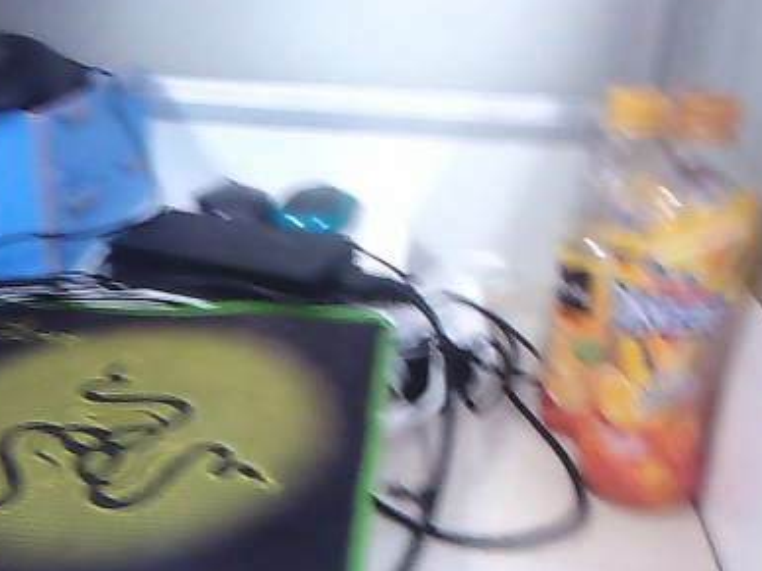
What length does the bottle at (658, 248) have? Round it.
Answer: 22 centimetres.
